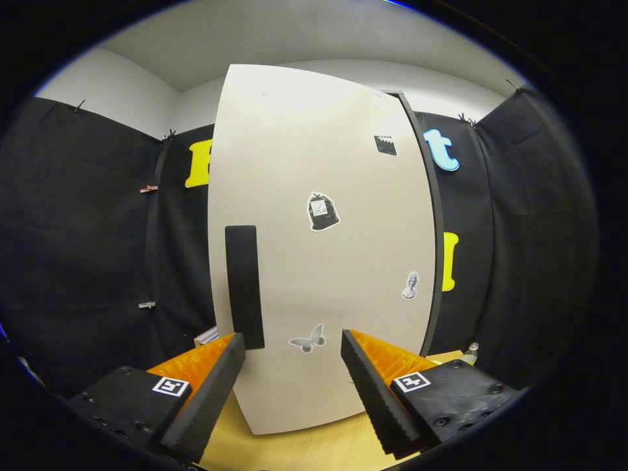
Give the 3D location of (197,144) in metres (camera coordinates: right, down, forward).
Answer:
(-0.596, -0.564, 0.913)

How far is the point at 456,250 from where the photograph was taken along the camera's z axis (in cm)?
82.7

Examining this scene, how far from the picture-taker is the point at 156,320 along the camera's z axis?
0.787 meters

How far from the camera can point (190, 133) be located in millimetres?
931

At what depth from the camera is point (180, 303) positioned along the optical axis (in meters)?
0.841

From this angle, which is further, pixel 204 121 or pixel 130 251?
pixel 204 121

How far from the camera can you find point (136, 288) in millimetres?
725

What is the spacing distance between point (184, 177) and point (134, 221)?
14.33 inches

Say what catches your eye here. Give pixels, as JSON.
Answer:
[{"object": "dark vertical handle", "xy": [244, 286]}, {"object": "small clear bottle", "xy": [470, 354]}, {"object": "tall white shoe cabinet", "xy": [318, 249]}, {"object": "wooden tabletop", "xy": [299, 449]}]

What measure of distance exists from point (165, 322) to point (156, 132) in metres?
1.320

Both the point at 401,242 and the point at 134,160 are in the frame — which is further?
the point at 134,160

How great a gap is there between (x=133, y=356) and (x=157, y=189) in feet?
3.286

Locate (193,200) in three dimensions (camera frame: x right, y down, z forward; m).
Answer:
(-0.565, -0.198, 0.890)

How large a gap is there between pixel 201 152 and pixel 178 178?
0.650 ft

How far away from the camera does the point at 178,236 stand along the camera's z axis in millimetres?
868

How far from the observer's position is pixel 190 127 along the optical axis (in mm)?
1029

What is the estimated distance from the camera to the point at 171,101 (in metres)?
1.045

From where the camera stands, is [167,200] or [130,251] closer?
[130,251]
